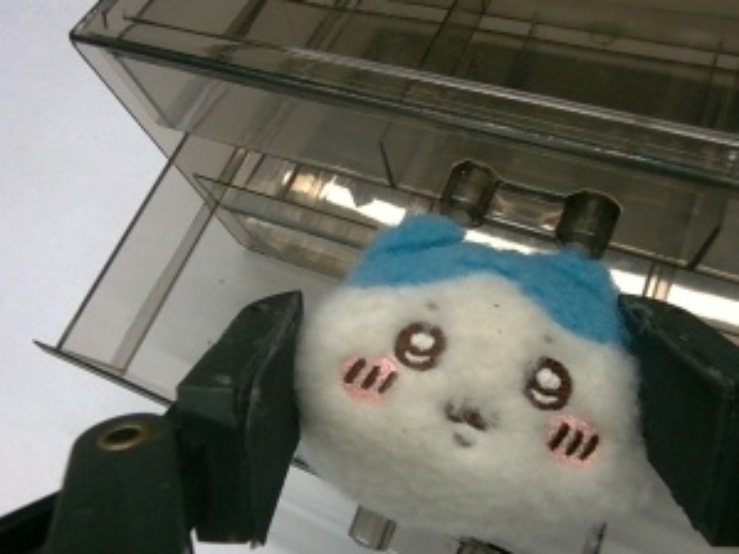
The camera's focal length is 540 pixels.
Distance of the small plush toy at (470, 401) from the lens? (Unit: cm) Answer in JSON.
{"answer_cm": 7.0}

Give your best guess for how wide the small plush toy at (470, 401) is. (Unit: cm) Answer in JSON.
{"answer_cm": 4.8}

